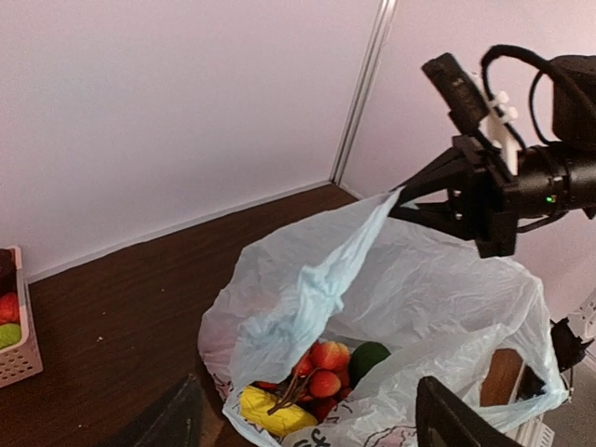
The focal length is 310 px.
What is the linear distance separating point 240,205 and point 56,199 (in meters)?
0.428

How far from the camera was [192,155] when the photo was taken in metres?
0.584

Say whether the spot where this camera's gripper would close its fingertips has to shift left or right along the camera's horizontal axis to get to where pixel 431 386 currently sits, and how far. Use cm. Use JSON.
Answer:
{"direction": "right", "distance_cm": 3.7}

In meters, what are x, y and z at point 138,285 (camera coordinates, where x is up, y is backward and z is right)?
(-0.090, -0.483, -0.288)

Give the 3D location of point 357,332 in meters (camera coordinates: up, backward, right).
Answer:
(-0.139, -0.418, 0.071)

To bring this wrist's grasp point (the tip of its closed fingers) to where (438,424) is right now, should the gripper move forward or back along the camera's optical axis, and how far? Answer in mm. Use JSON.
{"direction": "back", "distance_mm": 20}

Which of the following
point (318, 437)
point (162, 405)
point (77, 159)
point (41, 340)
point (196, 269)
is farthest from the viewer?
point (196, 269)

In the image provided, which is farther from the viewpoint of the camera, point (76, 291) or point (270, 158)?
point (270, 158)

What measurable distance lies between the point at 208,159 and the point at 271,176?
20.5 centimetres

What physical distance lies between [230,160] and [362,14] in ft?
1.703

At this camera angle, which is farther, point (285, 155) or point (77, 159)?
point (285, 155)

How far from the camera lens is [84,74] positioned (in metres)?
0.349

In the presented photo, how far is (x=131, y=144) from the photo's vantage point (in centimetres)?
47.6

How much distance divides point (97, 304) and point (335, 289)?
0.422m

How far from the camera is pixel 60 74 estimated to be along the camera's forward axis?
0.320 metres

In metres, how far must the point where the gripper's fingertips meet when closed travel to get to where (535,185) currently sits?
0.208

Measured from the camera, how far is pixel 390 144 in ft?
2.775

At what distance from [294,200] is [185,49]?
46.7cm

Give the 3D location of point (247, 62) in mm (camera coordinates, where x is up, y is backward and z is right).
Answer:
(336, -551, -116)

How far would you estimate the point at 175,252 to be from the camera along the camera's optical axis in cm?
56.7

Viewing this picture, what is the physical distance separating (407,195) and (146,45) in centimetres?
45.8

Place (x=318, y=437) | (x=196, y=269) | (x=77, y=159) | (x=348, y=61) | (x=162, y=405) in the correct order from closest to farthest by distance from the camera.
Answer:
(x=162, y=405), (x=318, y=437), (x=77, y=159), (x=196, y=269), (x=348, y=61)

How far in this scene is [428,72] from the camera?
0.173m

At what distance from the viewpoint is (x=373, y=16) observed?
0.707m

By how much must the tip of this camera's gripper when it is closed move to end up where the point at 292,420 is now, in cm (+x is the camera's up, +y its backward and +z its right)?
(-17.2, -23.7, -1.7)

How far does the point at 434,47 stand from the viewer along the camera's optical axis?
2.173 feet

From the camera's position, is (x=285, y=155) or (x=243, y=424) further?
(x=285, y=155)
